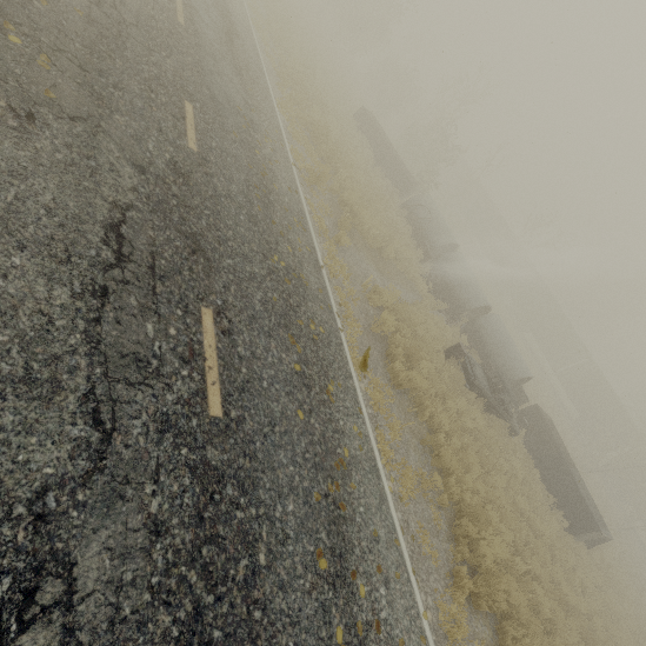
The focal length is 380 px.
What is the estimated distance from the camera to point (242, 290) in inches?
233

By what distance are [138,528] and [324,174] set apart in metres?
10.8

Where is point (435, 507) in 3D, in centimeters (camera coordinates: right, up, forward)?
(242, -396, 795)

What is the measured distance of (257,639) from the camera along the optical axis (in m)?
3.39

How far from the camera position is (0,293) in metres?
3.23

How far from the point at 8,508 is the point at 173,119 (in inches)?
255

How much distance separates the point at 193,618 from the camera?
3.09 metres

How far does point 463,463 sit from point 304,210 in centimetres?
780

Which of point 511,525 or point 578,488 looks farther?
point 578,488

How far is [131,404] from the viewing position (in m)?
3.60

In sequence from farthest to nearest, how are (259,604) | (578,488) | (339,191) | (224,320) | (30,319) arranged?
1. (578,488)
2. (339,191)
3. (224,320)
4. (259,604)
5. (30,319)

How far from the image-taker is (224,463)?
13.3 feet

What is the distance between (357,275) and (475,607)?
27.1 feet

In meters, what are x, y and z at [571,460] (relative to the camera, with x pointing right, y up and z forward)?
(12.77, -7.08, 19.09)

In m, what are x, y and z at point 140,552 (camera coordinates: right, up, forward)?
(-1.48, -1.87, 3.03)

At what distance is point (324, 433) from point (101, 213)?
165 inches

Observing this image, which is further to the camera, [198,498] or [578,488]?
[578,488]

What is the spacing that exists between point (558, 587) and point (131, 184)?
48.8 ft

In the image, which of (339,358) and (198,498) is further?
(339,358)

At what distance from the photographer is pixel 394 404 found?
8885 millimetres

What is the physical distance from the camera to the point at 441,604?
626cm

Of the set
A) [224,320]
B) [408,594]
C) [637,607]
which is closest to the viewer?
[224,320]

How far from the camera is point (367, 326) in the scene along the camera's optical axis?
9.94 metres
